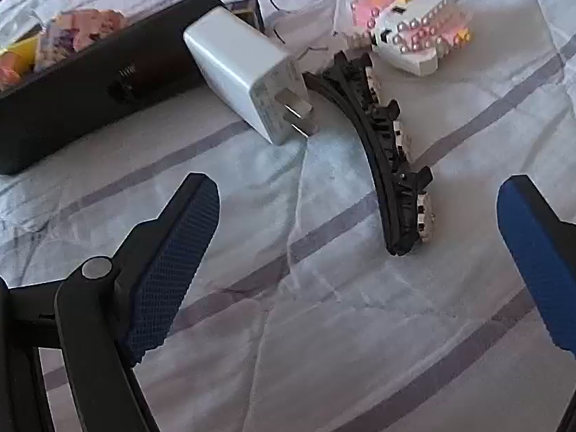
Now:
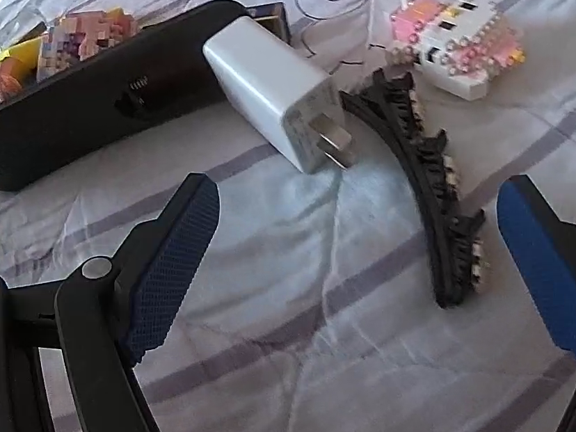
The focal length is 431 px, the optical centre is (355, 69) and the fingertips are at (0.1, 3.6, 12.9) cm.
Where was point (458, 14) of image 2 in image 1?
[410, 0]
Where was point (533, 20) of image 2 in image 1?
[486, 6]
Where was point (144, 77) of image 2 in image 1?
[132, 64]
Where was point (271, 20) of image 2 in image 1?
[246, 13]
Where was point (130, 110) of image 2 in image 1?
[120, 95]
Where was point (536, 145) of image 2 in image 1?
[483, 114]
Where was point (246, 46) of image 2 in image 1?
[222, 34]
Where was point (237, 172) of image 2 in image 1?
[214, 146]
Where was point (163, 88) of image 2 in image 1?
[149, 78]
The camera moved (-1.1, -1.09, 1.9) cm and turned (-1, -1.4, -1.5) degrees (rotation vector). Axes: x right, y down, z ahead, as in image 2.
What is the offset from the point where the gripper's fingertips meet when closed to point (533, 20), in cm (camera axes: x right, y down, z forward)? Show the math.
In image 1: (486, 6)
Lens distortion: too large to triangulate
Estimated depth ≈ 18.8 cm
Right of the camera ≈ 8.3 cm
Down from the camera ≈ -2.3 cm
Offset = (right, down, depth) - fingertips = (8.3, -2.3, 18.8) - (0.1, 3.6, 12.9) = (8.2, -5.9, 5.9) cm
Would the fingertips close on that exact spot? no
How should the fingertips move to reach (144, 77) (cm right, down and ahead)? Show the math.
In image 1: (132, 64)
Lens distortion: too large to triangulate
Estimated depth ≈ 15.1 cm
Right of the camera ≈ -8.1 cm
Down from the camera ≈ 0.3 cm
Offset = (right, down, depth) - fingertips = (-8.1, 0.3, 15.1) - (0.1, 3.6, 12.9) = (-8.2, -3.3, 2.2) cm
Would the fingertips close on that exact spot? no
